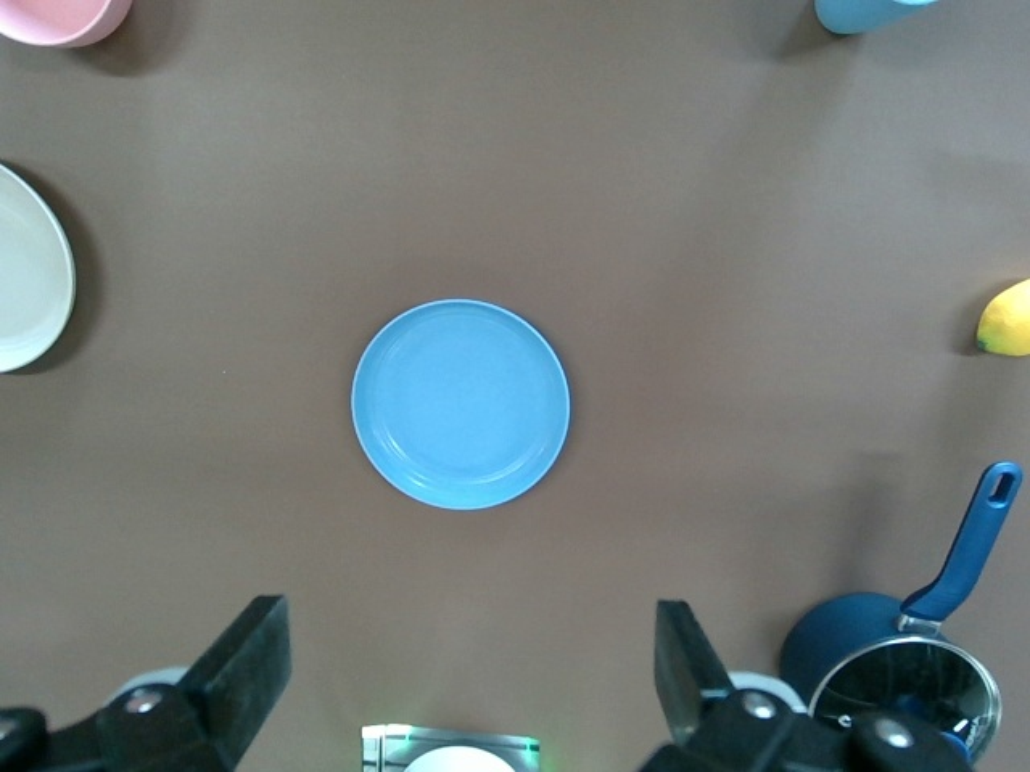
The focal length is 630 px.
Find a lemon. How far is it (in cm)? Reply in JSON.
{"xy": [1006, 316], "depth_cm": 52.5}
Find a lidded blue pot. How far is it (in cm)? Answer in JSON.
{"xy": [902, 677], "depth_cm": 57.7}
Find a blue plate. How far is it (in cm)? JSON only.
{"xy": [462, 404], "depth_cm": 58.5}
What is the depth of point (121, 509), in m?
0.626
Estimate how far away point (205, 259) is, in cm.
56.7
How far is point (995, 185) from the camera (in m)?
0.532
